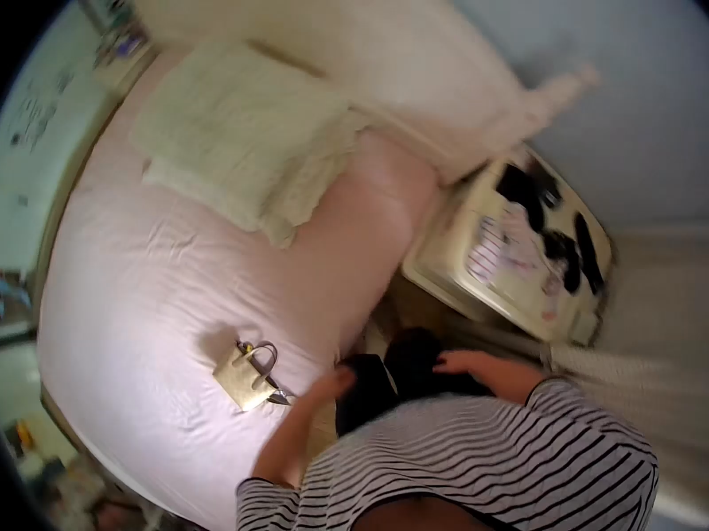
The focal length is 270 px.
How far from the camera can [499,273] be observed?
56.1 cm

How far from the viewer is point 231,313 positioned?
32.25 inches

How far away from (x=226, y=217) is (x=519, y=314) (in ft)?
2.901

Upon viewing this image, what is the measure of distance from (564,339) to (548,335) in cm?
7.1

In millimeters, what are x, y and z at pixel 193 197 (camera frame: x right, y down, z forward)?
(-541, -226, 774)

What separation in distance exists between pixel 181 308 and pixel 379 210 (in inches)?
29.83

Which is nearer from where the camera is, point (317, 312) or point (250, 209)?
point (250, 209)

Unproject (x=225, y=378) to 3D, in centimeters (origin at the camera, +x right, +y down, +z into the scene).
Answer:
(-41.6, 34.9, 73.7)

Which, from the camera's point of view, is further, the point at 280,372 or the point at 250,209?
the point at 280,372

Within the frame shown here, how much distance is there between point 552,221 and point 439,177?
411mm

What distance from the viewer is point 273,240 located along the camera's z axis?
0.828m

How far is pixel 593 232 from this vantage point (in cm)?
59.6

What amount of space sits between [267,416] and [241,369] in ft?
0.715

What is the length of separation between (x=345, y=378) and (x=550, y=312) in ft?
1.793

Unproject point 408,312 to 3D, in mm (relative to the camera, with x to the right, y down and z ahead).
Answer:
(252, 221, 1238)

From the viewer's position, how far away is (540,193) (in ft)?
1.881

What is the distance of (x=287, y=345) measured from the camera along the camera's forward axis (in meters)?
0.823

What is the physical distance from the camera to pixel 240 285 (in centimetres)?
81.8

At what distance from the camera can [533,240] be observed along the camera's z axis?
1.879ft

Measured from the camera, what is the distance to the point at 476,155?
67.5cm
